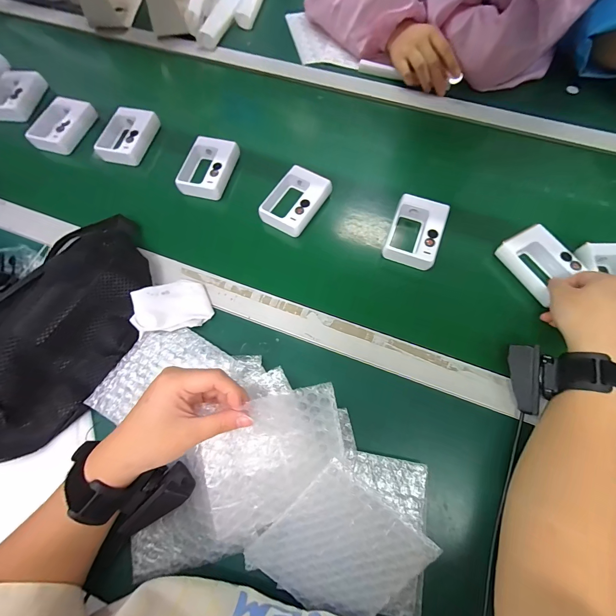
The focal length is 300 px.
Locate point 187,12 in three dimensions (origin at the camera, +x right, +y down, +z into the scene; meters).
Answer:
(-0.214, -0.524, 0.534)

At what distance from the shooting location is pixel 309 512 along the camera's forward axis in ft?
0.834

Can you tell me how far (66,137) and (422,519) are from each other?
0.703m

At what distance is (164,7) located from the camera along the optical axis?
526 mm

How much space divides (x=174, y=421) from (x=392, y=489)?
21.3 cm

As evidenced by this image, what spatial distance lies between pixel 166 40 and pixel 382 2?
401 mm

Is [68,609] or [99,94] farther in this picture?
[99,94]

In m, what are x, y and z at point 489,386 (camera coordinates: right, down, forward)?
(0.201, 0.087, 0.333)

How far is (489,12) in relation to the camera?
469mm

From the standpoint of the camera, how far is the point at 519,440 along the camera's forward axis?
303 mm

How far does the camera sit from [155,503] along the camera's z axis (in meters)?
0.263

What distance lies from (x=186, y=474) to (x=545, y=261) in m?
0.481

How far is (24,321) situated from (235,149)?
345 mm

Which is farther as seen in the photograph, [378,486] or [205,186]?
[205,186]

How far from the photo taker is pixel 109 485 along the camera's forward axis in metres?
0.235

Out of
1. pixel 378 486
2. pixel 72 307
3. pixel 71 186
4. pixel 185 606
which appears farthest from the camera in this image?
pixel 71 186

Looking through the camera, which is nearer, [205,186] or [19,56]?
[205,186]

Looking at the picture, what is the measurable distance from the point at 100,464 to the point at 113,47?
0.846m

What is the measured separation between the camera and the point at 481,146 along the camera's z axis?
0.589 meters

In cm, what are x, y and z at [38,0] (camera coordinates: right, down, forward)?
(-54.8, -62.5, 61.2)

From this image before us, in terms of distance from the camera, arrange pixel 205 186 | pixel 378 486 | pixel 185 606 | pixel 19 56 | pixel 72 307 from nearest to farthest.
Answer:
pixel 185 606, pixel 378 486, pixel 72 307, pixel 205 186, pixel 19 56

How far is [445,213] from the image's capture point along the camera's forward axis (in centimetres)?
40.2

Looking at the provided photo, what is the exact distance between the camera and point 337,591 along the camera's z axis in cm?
26.3
